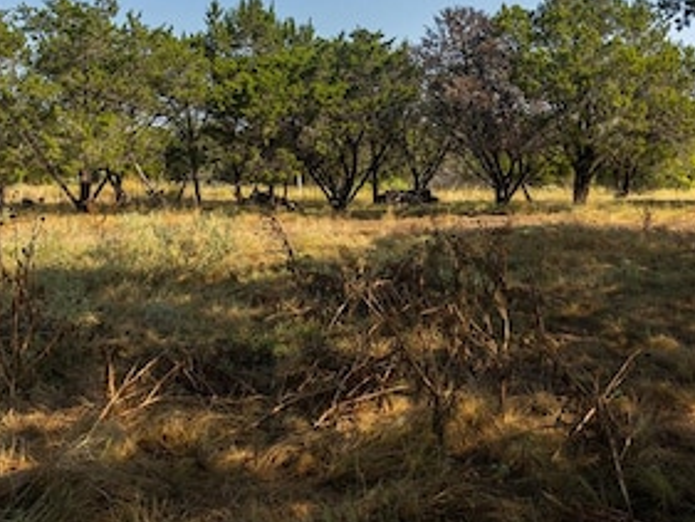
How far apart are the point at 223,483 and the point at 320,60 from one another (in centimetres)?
2310

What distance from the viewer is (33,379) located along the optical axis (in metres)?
5.06

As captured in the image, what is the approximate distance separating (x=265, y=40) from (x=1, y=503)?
81.4ft

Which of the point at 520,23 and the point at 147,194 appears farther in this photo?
the point at 147,194

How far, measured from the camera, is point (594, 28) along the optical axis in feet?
84.4

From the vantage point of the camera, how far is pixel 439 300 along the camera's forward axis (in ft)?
20.4

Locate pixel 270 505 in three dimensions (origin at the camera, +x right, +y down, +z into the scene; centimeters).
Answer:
(-38, 118, 333)

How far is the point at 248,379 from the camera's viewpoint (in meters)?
5.27

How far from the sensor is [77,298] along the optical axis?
745 cm

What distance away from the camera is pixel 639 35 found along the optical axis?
2692cm

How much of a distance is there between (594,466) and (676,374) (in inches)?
78.6

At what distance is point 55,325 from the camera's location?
5861mm

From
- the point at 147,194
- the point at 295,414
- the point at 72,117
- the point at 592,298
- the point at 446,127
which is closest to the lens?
the point at 295,414

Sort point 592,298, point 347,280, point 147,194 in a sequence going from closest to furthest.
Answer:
point 347,280 → point 592,298 → point 147,194

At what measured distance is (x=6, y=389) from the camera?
4.87m

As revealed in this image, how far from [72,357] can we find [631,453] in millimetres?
4318

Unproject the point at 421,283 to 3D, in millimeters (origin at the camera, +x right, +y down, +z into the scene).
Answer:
(673, 163, 5925)

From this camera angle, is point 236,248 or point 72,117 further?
point 72,117

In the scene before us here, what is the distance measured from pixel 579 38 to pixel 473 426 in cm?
2496

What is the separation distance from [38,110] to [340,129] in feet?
35.0

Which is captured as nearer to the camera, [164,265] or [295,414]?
[295,414]

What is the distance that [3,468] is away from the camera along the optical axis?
3673 mm

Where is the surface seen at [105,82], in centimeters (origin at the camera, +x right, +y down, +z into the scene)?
(-849, -632, 2168)
